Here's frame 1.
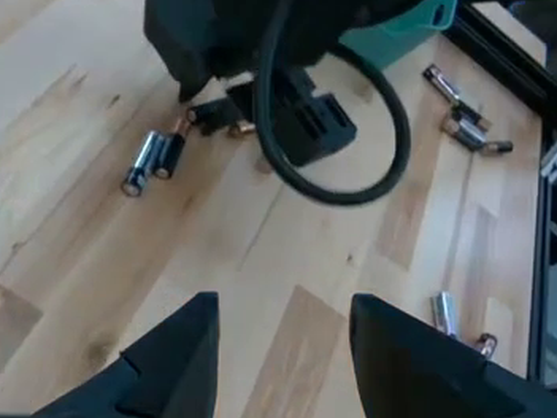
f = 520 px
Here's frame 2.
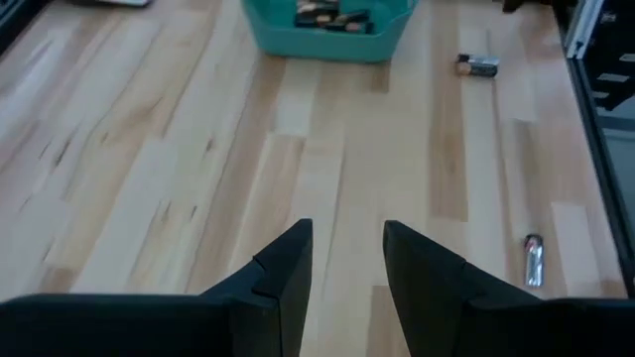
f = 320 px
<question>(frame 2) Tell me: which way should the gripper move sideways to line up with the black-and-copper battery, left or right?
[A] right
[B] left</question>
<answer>A</answer>
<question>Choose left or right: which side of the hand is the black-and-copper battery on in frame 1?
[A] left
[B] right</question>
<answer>A</answer>
